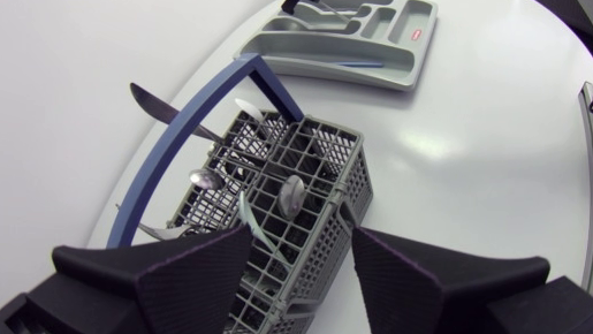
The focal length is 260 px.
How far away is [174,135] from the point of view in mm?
144

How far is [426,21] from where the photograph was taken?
1.428ft

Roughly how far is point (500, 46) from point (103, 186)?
93.5cm

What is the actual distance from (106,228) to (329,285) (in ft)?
1.73

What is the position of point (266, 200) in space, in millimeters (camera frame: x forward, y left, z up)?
(225, 26, -30)

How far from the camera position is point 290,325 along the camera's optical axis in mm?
209

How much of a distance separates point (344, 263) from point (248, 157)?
160 mm

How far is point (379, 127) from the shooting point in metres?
0.35

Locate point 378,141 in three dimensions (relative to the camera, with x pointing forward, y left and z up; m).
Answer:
(0.345, -0.112, 0.036)

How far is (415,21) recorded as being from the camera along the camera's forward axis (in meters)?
0.45

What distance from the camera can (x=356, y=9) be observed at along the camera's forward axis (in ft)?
1.73

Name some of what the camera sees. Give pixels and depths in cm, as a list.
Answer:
- blue handle [185, 116]: 15.0 cm
- knife [157, 100]: 21.0 cm

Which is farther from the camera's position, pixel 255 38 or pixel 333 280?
pixel 255 38

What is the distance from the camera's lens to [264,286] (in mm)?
184

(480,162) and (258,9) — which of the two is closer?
(480,162)

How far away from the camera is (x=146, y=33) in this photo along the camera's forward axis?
0.51 m

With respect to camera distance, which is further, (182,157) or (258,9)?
(258,9)

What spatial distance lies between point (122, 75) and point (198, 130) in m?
0.45
